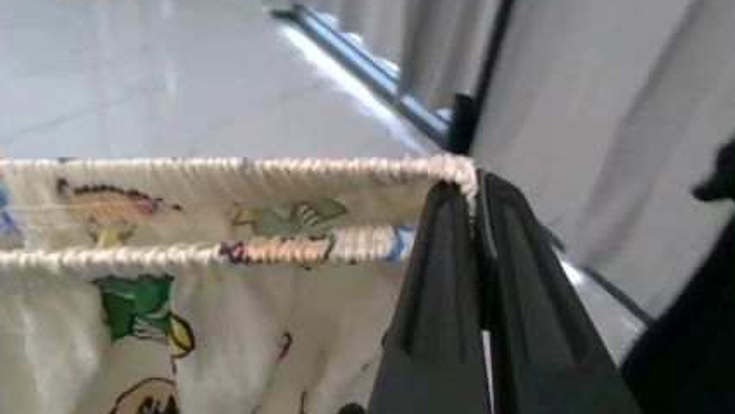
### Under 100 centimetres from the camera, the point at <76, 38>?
No

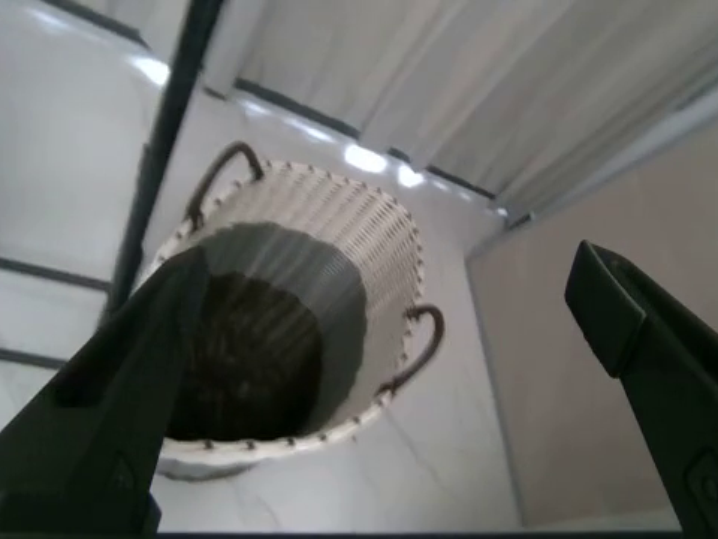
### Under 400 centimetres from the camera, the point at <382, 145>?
Yes

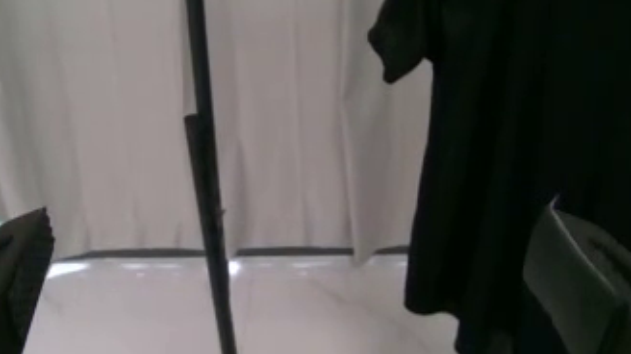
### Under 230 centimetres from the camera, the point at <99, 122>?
Yes

